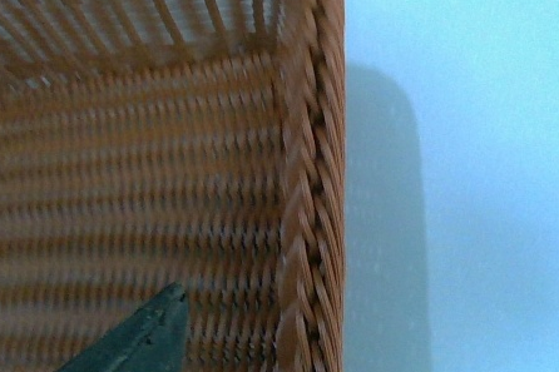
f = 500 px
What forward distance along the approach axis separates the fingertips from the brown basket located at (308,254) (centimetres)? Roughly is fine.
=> 5 cm
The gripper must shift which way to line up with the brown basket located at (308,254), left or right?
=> left
